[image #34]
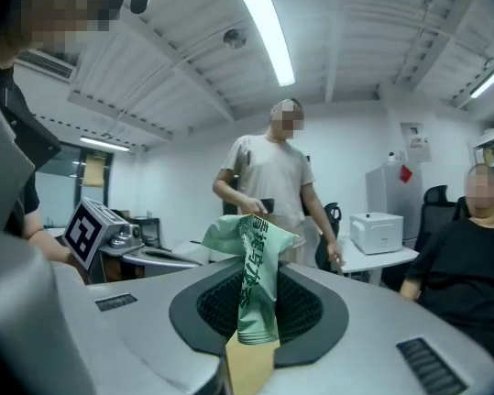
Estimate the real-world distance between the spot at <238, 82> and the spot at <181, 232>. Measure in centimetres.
The direct distance between the spot at <238, 82> and the spot at <181, 232> works out to 371 centimeters.
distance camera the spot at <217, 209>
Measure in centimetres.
The distance between the lens and the spot at <217, 209> is 312 centimeters.
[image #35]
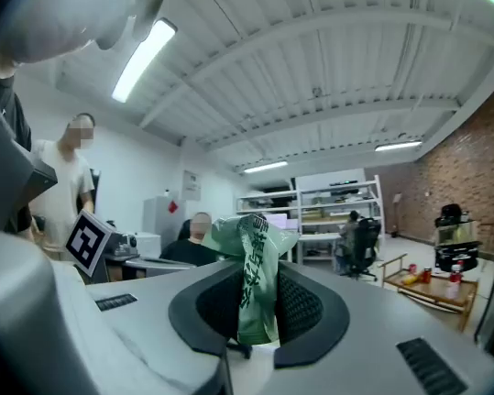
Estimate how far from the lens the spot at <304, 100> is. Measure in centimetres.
The spot at <304, 100> sits 245 centimeters from the camera.
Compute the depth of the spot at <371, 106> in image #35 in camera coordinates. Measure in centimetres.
The distance from the camera to the spot at <371, 106> in image #35 comes out to 203 centimeters.
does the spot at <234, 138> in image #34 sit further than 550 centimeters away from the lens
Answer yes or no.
no
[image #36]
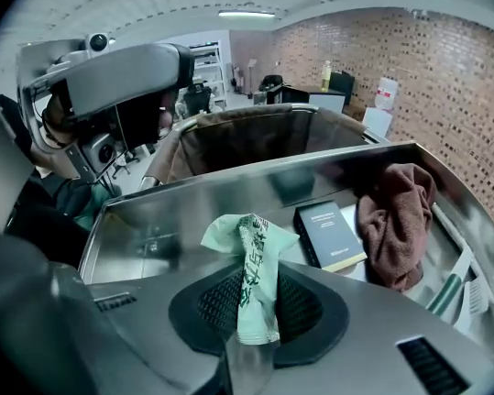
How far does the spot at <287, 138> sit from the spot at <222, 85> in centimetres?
A straight line from the spot at <222, 85> to the spot at <287, 138> would be 533 centimeters long.
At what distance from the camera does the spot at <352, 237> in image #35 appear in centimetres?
The spot at <352, 237> in image #35 is at a depth of 270 centimeters.
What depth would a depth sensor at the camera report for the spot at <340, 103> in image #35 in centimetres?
The spot at <340, 103> in image #35 has a depth from the camera of 231 centimeters.
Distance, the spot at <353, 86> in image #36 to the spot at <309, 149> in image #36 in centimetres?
Measured in 3D, the distance from the spot at <353, 86> in image #36 to the spot at <309, 149> in image #36 is 347 centimeters.
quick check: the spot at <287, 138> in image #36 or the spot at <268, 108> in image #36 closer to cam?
The spot at <287, 138> in image #36 and the spot at <268, 108> in image #36 differ in depth, and the closer of them is the spot at <268, 108> in image #36.
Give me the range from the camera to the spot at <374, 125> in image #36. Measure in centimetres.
The distance from the camera to the spot at <374, 125> in image #36 is 173 centimeters.
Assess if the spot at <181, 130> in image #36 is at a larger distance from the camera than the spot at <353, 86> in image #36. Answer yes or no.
no
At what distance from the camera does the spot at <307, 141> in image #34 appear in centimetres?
In camera coordinates, the spot at <307, 141> in image #34 has a depth of 253 centimeters.
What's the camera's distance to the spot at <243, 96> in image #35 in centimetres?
Measured from the camera, the spot at <243, 96> in image #35 is 253 centimeters away.
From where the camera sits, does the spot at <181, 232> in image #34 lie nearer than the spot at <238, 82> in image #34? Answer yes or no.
no
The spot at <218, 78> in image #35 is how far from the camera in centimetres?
In camera coordinates, the spot at <218, 78> in image #35 has a depth of 206 centimeters.
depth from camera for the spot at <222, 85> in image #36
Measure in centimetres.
The spot at <222, 85> in image #36 appears at a camera distance of 407 centimeters.
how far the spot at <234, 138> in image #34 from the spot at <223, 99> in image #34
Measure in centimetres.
The actual distance between the spot at <234, 138> in image #34 and the spot at <223, 99> in image #34 is close to 92 centimeters.
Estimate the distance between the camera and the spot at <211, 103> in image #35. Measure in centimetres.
The image puts the spot at <211, 103> in image #35 at a depth of 262 centimeters.
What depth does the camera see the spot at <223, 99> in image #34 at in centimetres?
Along the camera's viewing axis, the spot at <223, 99> in image #34 is 266 centimeters out.
